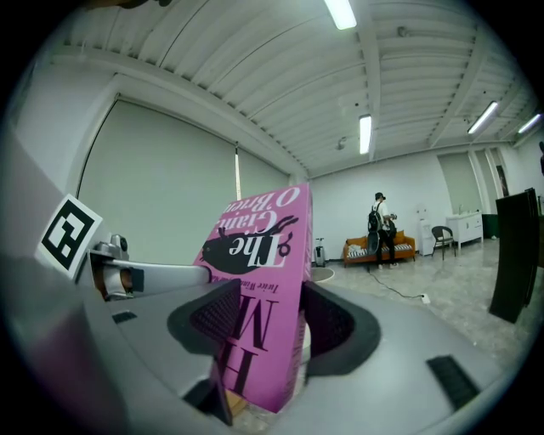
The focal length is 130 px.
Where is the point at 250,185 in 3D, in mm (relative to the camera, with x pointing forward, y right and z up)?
(2019, -375, 528)

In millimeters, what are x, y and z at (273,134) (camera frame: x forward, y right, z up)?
(2168, -2, 1588)

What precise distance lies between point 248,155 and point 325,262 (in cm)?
352.1

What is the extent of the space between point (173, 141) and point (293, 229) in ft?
5.50

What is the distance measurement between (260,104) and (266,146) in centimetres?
75.6

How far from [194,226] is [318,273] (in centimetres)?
187.3

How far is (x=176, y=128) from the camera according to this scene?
1.07 m

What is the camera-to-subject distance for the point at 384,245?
2.44 m

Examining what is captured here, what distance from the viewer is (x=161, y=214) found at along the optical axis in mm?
932

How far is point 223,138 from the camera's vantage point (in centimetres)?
164.4

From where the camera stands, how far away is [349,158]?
316.2 centimetres

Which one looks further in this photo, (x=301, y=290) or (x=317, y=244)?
(x=317, y=244)

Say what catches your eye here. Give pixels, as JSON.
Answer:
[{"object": "person", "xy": [380, 219]}]

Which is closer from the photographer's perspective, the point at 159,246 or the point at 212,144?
the point at 159,246

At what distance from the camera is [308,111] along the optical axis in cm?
165.9

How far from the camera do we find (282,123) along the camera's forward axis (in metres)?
1.91

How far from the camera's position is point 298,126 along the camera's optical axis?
6.533 ft

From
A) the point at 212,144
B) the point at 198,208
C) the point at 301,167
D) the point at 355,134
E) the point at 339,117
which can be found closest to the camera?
the point at 198,208
